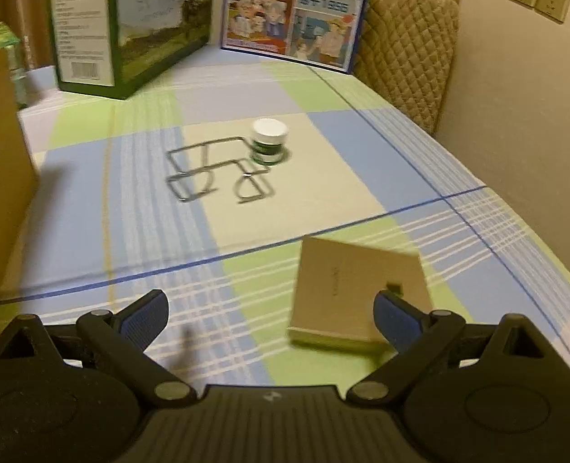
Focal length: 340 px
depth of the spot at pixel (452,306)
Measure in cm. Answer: about 22.0 cm
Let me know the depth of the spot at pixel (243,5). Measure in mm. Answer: about 449 mm
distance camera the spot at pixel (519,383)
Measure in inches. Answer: about 2.1 in
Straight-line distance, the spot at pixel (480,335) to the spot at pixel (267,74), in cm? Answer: about 45.6 cm
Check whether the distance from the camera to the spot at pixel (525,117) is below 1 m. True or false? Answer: true
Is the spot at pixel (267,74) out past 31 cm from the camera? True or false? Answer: true
